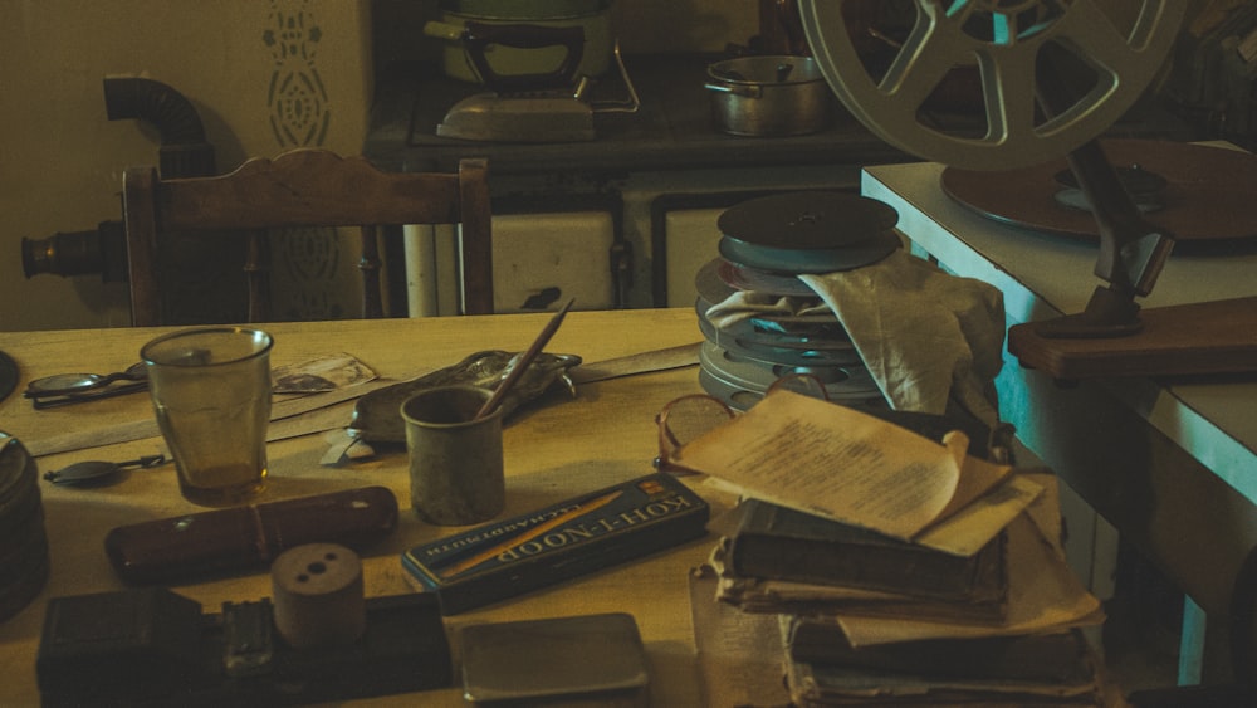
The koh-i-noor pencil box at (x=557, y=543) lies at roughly 56.3 in from the camera.
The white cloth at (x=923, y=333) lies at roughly 63.3 in from the camera.
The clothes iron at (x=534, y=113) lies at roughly 102.0 in from the camera.
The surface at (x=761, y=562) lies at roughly 50.5 in from the camera.
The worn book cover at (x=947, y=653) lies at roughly 50.3 in from the camera.
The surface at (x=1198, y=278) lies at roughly 69.4 in from the camera.
